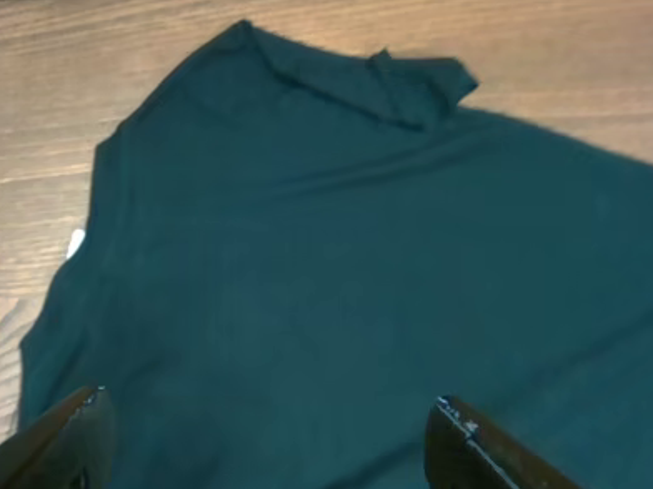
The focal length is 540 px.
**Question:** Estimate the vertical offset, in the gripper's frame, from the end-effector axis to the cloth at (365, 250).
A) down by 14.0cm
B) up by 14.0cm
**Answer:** A) down by 14.0cm

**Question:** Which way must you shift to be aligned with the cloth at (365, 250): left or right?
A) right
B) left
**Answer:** A) right

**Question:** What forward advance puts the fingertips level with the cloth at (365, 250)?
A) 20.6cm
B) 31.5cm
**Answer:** B) 31.5cm

